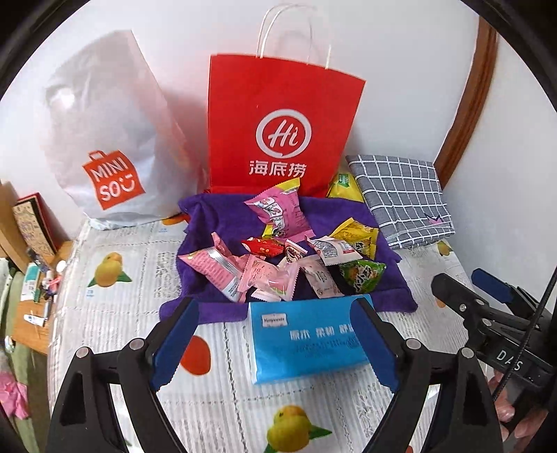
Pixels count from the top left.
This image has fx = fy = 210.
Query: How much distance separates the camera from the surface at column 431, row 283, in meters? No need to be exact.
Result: 0.13 m
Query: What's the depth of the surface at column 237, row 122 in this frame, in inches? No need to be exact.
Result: 10 in
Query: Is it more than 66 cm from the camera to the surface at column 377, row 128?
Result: no
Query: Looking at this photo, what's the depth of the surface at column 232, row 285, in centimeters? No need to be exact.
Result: 26 cm
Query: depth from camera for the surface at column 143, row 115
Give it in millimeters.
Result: 194 mm
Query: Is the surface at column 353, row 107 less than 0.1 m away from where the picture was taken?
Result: no
